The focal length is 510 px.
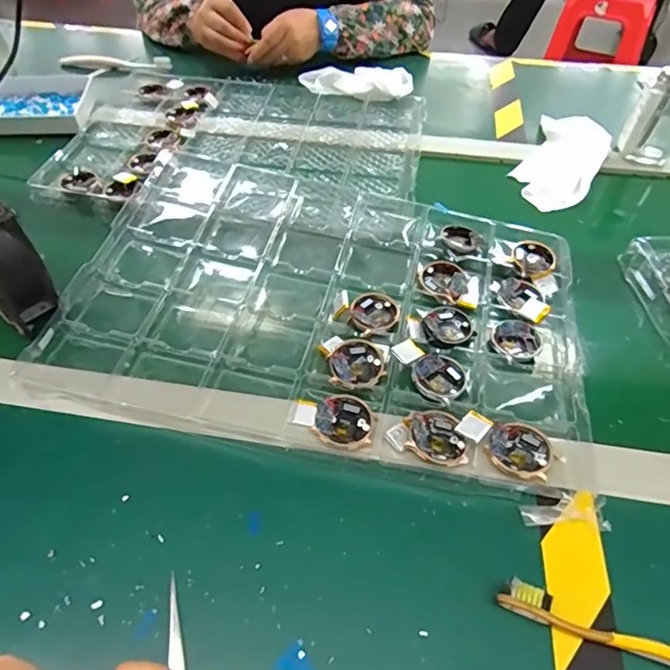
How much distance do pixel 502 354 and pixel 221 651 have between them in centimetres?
30.5

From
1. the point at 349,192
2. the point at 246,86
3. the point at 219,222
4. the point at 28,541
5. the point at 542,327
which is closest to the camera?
the point at 28,541

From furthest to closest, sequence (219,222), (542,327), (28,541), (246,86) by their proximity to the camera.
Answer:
(246,86)
(219,222)
(542,327)
(28,541)

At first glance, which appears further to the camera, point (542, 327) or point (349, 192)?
point (349, 192)

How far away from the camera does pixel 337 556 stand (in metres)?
0.33

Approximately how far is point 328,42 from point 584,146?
1.383 feet

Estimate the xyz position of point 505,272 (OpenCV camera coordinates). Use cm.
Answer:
(16.8, -6.1, 50.3)

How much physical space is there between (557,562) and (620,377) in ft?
0.61

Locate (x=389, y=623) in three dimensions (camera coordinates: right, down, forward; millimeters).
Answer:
(33, 174, 308)

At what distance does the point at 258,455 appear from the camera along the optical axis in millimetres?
377

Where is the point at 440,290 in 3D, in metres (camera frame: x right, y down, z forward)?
(0.100, -0.042, 0.487)

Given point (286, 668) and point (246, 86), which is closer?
point (286, 668)

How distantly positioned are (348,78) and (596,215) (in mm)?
419

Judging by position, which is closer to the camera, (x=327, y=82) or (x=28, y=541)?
(x=28, y=541)

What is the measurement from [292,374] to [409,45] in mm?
708

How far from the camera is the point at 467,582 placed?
323mm

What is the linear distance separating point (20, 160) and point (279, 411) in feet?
1.89

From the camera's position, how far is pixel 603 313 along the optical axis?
0.49 m

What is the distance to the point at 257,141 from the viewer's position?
664 millimetres

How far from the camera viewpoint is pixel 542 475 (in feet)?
1.18

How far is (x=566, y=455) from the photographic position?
0.37 metres

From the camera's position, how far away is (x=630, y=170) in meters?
0.64

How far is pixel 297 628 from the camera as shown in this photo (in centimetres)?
30.6
